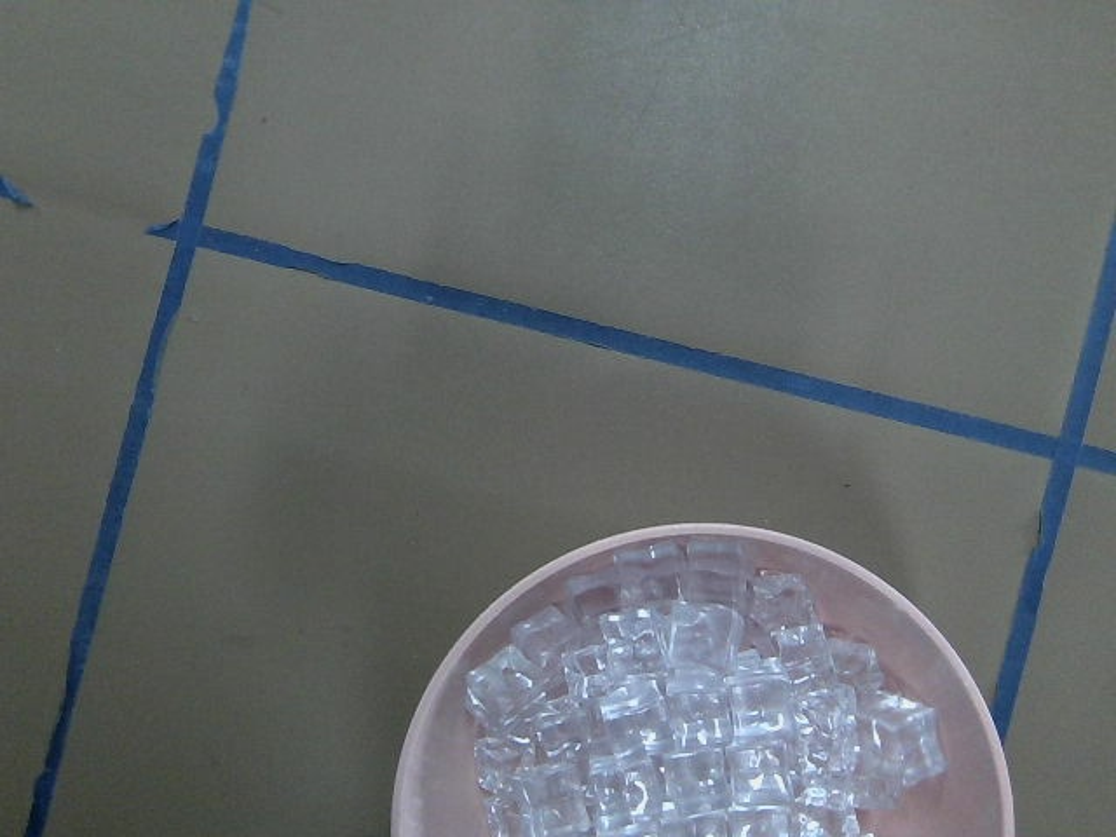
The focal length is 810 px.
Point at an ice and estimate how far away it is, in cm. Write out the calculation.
Location: (703, 632)
Endpoints: (667, 633), (740, 639)
Size in pixels = sqrt((740 - 667)^2 + (639 - 633)^2) = 73 px
Real size ≈ 2.7 cm
Depth = focal length * real size / size in pixels = 810 * 2.7 / 73 = 30.0 cm
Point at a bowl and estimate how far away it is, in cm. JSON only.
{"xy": [966, 801], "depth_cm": 27.9}
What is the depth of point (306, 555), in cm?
36.4
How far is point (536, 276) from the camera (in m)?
0.36
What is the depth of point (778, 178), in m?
0.36
